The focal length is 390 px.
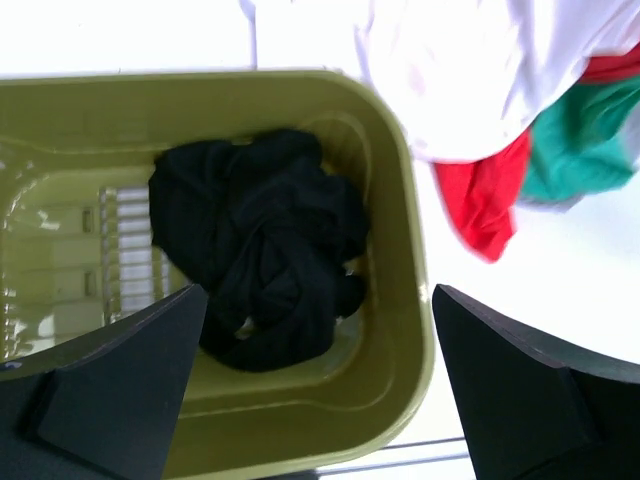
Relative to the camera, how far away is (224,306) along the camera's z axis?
342 mm

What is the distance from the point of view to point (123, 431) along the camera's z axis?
0.089 meters

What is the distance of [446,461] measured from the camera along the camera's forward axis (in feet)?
1.390

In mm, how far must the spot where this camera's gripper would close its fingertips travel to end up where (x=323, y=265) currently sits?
197

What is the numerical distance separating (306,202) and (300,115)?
0.076 m

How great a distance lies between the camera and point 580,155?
0.429 meters

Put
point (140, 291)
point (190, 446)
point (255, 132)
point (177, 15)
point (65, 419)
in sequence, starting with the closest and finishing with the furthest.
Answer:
point (65, 419) < point (190, 446) < point (255, 132) < point (140, 291) < point (177, 15)

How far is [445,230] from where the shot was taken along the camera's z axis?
0.459m

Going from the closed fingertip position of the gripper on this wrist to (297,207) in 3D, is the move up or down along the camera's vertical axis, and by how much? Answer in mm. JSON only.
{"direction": "up", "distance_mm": 49}

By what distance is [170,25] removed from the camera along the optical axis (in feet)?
1.477

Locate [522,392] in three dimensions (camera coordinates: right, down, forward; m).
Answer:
(0.043, 0.031, 0.083)

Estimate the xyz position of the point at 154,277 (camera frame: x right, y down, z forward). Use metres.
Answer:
(-0.172, 0.032, 0.399)

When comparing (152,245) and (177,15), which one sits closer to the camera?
(152,245)

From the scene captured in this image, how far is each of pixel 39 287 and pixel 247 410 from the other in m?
0.237

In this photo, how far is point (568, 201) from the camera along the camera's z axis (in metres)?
0.480

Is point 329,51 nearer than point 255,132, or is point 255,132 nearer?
point 255,132

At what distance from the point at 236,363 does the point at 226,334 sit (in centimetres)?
3.1

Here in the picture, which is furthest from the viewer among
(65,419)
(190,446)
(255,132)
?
(255,132)

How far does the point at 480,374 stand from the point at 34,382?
10.0 centimetres

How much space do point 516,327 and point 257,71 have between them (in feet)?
0.822

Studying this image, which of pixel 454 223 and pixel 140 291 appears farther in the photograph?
pixel 454 223

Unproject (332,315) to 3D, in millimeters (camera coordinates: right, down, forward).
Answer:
(9, 62, 353)

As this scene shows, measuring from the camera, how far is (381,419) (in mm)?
275

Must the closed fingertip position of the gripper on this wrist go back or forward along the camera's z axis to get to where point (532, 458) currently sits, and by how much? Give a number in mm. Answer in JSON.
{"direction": "back", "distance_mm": 69}

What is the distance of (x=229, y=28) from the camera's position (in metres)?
0.456

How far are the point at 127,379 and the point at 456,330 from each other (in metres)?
0.094

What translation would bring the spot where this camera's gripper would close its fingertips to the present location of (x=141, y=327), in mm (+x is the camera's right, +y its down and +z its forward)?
(-44, 3, -51)
